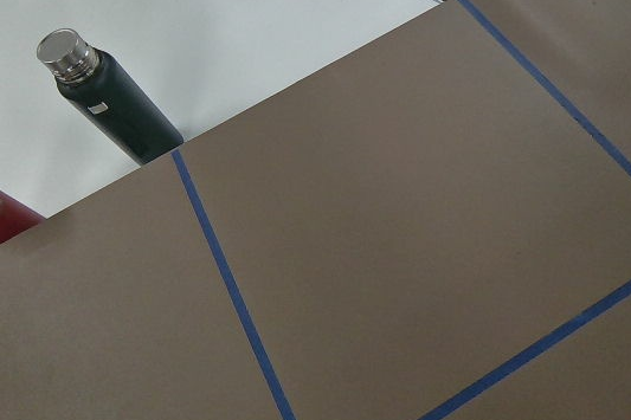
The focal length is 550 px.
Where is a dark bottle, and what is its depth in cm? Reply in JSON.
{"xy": [90, 77], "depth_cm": 61.2}
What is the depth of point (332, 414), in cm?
48.7
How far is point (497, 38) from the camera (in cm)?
65.9
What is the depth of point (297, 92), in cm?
66.8
